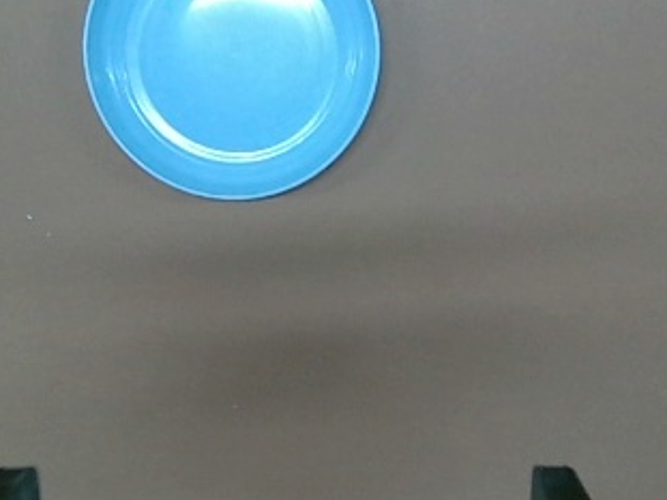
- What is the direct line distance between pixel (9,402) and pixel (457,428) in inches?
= 13.1
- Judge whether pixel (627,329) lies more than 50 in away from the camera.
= nope
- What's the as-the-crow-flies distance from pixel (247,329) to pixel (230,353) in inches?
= 0.9
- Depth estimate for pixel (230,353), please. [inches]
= 24.3
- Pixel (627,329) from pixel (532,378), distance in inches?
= 3.0
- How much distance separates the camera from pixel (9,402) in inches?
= 24.7
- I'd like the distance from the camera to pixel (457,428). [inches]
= 24.7
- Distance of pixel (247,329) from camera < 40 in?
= yep
